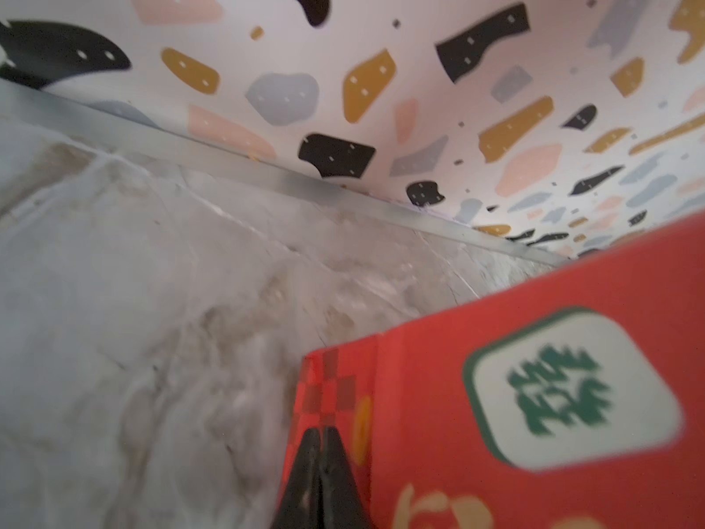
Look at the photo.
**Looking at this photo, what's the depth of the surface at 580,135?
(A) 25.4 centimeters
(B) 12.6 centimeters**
A

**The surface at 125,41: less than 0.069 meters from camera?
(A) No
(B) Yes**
A

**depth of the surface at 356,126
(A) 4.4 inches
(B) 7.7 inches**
B

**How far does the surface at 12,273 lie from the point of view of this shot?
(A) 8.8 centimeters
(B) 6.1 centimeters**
A

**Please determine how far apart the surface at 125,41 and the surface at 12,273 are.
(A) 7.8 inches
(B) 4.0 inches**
B

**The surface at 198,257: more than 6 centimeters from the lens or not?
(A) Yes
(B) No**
A

